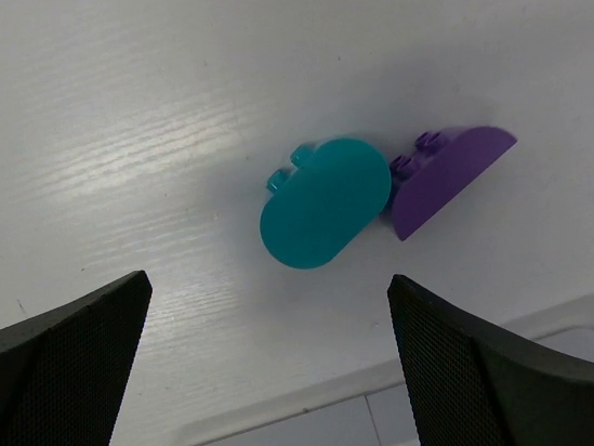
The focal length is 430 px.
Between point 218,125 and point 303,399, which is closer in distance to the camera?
point 218,125

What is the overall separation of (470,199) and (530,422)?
160mm

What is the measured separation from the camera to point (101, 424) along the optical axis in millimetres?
109

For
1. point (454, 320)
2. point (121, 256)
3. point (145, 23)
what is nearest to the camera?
point (454, 320)

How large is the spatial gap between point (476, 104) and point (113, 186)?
179 millimetres

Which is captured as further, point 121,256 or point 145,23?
point 121,256

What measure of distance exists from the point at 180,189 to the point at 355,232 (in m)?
0.09

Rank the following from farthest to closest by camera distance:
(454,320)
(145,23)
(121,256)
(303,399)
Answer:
1. (303,399)
2. (121,256)
3. (145,23)
4. (454,320)

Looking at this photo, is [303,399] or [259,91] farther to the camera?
[303,399]

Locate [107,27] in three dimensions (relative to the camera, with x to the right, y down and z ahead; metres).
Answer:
(-0.086, -0.089, 0.189)

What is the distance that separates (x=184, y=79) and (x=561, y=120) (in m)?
0.18

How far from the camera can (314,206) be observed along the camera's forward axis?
17.4 cm

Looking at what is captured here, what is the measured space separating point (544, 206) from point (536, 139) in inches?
1.33

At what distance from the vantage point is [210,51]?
19.3 centimetres

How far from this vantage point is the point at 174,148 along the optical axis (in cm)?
20.2

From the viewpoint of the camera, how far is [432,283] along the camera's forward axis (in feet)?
0.72

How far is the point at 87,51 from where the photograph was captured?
0.19 metres

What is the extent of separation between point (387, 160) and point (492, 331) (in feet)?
0.40

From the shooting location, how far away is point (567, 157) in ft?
0.68

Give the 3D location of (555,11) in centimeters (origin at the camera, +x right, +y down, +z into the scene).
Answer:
(11.6, -9.5, 19.3)

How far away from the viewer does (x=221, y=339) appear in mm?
224

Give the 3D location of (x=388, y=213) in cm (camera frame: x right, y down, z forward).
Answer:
(4.0, -0.4, 18.5)

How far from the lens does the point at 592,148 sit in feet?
0.68
